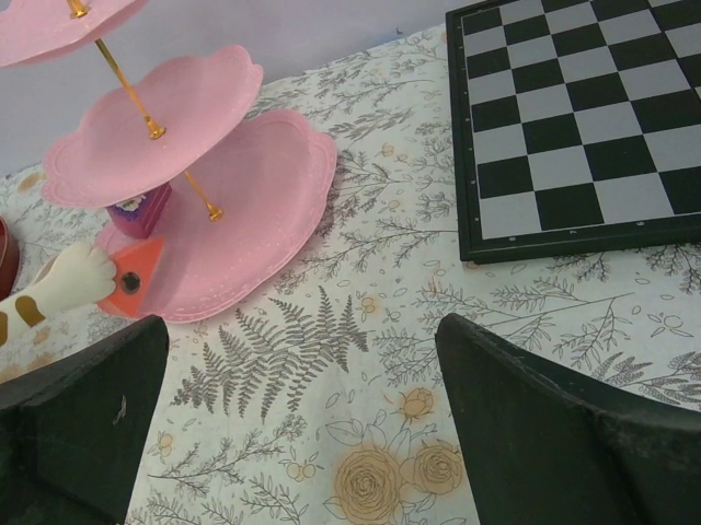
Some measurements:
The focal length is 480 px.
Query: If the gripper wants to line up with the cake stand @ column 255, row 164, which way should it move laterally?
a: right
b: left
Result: b
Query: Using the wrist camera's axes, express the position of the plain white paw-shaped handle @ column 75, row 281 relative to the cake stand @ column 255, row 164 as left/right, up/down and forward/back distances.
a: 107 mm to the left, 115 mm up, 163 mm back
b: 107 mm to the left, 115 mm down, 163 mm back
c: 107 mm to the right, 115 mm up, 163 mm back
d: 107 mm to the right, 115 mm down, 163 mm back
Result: b
